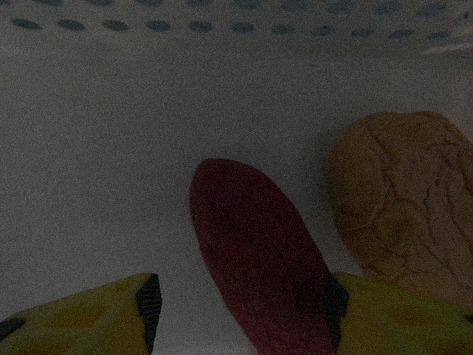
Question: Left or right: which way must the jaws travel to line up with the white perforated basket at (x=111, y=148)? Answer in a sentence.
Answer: The white perforated basket at (x=111, y=148) lies to the gripper's left.

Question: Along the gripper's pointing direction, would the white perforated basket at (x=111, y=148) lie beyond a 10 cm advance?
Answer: no

